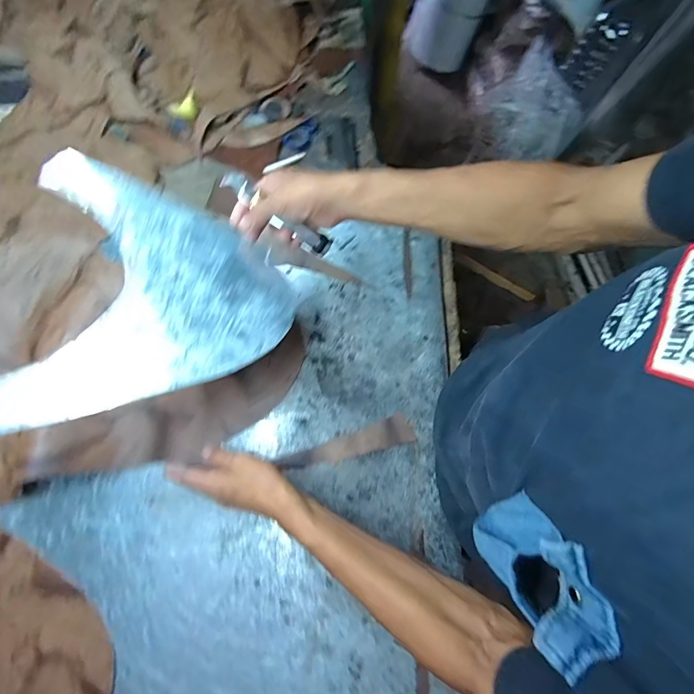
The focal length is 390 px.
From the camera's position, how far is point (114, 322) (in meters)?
0.402

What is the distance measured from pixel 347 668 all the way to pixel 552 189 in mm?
549

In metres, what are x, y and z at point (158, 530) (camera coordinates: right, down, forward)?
(-0.240, 0.234, 0.493)

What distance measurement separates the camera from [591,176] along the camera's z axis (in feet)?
1.073

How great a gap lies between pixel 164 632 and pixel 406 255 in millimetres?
582

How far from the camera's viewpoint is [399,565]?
0.371m

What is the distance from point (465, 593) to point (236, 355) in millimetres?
326

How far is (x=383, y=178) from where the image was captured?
39.9cm

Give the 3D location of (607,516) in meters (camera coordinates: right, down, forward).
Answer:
(0.147, 0.095, 0.217)

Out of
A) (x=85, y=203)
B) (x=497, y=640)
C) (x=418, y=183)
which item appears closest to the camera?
(x=497, y=640)

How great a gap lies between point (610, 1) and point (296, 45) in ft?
3.915

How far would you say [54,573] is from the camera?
481 millimetres

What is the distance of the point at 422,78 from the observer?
196.2cm

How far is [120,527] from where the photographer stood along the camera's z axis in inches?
19.51

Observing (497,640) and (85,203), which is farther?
(85,203)

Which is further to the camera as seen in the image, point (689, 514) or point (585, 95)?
point (585, 95)

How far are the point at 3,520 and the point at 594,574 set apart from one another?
646 mm

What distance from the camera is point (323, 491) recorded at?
49.9 cm

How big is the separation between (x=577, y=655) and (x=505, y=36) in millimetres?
1981

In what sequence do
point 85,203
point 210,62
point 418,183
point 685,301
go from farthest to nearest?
point 210,62, point 85,203, point 418,183, point 685,301

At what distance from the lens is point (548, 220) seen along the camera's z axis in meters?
0.354

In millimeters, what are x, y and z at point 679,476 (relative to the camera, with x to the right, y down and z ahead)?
(162, 63, 188)

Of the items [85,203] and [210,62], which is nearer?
[85,203]
